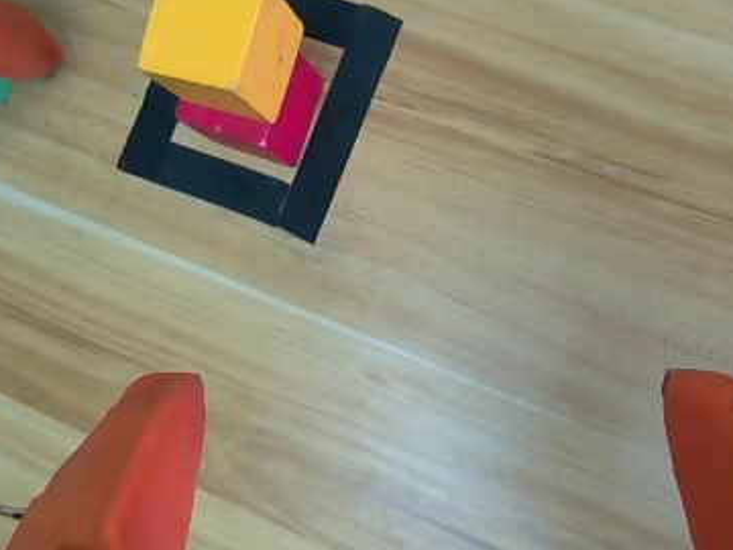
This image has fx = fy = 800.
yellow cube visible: Yes
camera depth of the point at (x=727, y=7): 319 millimetres
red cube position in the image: (x=251, y=125)
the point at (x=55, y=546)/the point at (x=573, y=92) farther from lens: The point at (x=573, y=92)
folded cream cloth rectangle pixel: Folded cream cloth rectangle not visible
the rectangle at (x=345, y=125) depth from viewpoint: 353 millimetres
